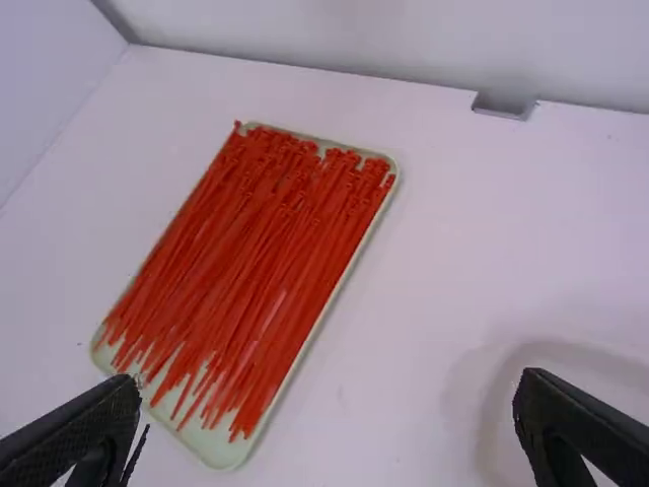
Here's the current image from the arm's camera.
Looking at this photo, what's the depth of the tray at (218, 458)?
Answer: 15.2 inches
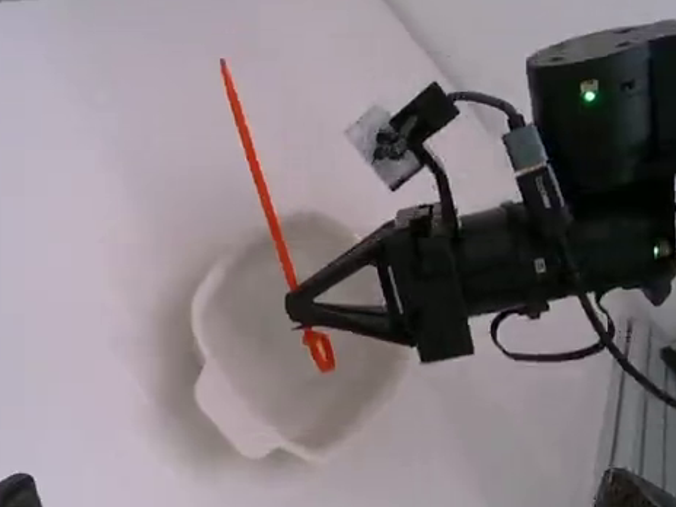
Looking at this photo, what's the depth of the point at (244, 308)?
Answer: 16.1 inches
